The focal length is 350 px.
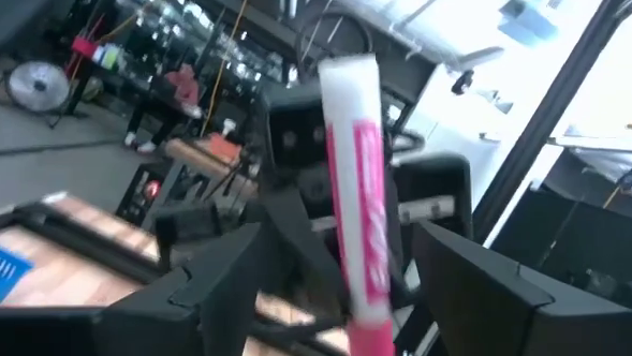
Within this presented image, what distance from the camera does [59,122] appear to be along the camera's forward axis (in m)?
3.727

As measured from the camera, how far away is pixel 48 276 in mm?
513

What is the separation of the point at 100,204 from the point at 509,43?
3.992 m

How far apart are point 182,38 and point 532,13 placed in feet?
11.932

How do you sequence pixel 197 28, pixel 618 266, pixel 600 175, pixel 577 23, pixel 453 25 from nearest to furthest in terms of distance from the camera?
pixel 618 266
pixel 577 23
pixel 453 25
pixel 197 28
pixel 600 175

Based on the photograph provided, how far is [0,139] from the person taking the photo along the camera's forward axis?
2.710 meters

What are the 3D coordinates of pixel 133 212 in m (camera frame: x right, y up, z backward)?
(-1.269, -0.243, -2.379)

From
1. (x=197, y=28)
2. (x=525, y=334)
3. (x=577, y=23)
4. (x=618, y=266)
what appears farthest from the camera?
(x=197, y=28)

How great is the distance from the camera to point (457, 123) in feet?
13.959

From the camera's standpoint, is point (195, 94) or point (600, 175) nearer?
point (195, 94)

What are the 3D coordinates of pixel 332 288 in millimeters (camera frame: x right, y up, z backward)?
(6, -41, -129)

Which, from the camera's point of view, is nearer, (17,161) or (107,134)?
(17,161)

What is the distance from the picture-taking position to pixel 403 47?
14.878ft

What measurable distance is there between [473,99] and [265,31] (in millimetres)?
2694

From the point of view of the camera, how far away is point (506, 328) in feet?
0.215

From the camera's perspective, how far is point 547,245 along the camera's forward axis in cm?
245.2

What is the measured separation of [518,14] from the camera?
2.523m

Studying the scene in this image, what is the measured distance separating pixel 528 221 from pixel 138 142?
4163 millimetres

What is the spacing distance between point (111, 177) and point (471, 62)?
393.6 cm

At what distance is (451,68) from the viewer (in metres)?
4.162

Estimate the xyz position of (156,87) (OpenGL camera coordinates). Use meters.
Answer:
(-1.820, 1.031, -3.902)

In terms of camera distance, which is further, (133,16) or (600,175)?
(600,175)

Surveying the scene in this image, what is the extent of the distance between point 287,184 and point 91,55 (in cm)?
467.9
